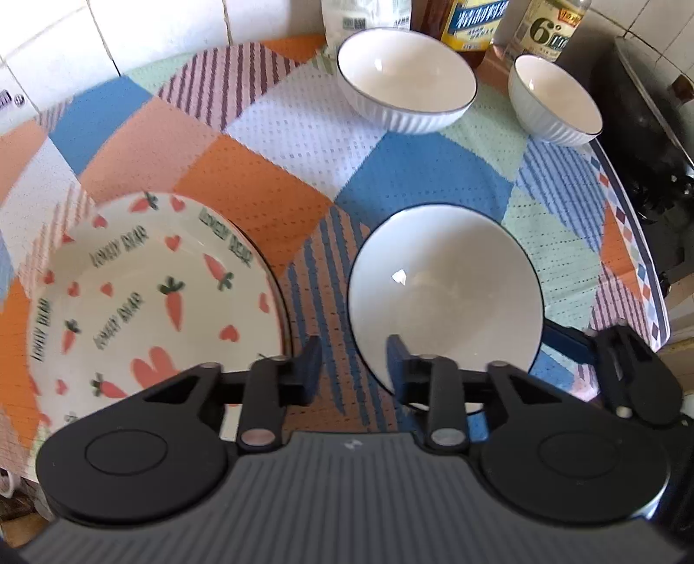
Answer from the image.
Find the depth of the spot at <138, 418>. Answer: about 0.059 m
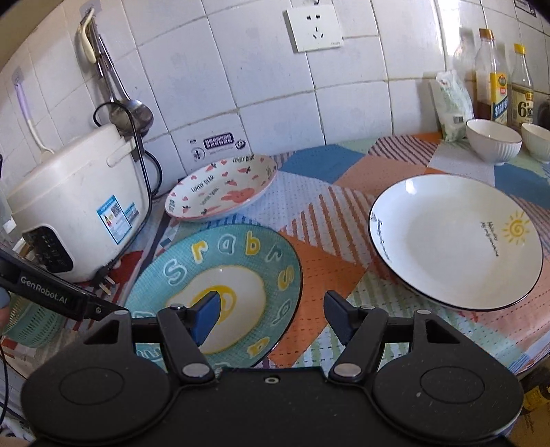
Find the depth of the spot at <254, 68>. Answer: about 0.401 m
